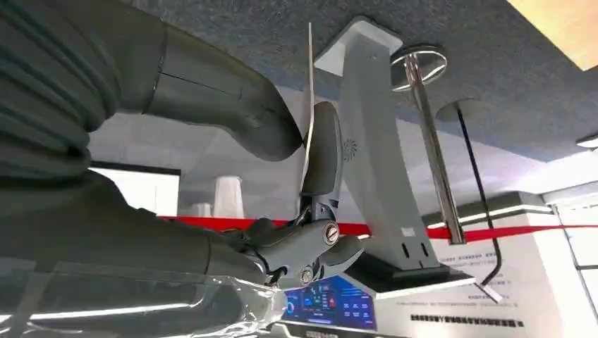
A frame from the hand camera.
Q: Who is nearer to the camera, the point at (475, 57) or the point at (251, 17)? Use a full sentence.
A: Of the point at (475, 57) and the point at (251, 17), the shallower in depth is the point at (251, 17).
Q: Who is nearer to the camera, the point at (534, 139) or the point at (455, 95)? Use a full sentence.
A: Of the point at (534, 139) and the point at (455, 95), the shallower in depth is the point at (455, 95).
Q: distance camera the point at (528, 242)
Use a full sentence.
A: In camera coordinates, the point at (528, 242) has a depth of 426 centimetres.
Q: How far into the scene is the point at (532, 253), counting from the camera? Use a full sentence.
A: The scene depth at the point at (532, 253) is 419 centimetres.
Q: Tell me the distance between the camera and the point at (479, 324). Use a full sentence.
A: The point at (479, 324) lies at roughly 455 centimetres from the camera.
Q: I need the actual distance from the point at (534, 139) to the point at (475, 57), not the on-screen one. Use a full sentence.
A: The 3D distance between the point at (534, 139) and the point at (475, 57) comes to 170 centimetres.
